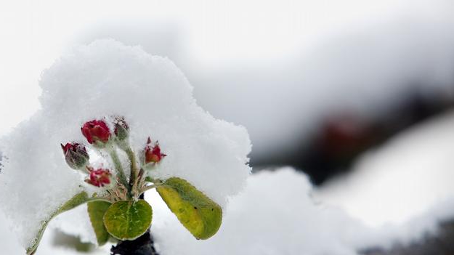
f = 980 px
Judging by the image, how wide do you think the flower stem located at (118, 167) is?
0.2 cm
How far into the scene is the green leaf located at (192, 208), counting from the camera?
27.5 cm
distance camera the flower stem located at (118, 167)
26.8 cm
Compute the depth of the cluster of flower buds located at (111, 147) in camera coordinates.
26.3 cm
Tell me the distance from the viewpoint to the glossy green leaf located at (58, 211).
26.5 cm
